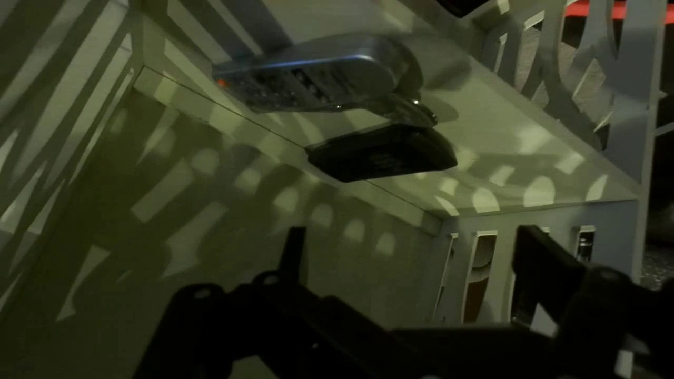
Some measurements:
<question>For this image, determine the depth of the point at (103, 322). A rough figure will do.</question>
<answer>32 cm</answer>
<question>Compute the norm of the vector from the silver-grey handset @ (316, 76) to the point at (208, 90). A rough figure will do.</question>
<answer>17 cm</answer>
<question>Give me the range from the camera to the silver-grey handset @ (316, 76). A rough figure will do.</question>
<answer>24 cm</answer>
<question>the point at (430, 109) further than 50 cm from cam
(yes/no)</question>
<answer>no</answer>
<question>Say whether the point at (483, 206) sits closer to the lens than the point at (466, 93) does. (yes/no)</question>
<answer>no</answer>
